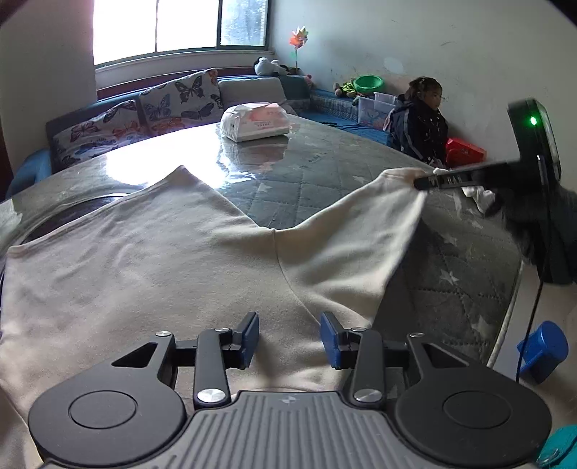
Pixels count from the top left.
Input: Nearer to camera: the cream shirt at [162, 274], or the spot at [277, 223]?
Output: the cream shirt at [162, 274]
Input: How much more distant than the spot at [181, 109] is the spot at [258, 25]? (Unit: cm)
Output: 74.8 centimeters
Input: From this vantage point, how far off is the quilted table at [325, 173]? (Unit: cm)
Output: 37.3 centimeters
Input: Give the depth of the spot at [86, 361] relative to the camera. (Unit: cm)
Output: 13.1 centimeters
Input: Would you say the spot at [129, 303] is behind the spot at [425, 245], depth-wise, from the camera's view?
Output: no
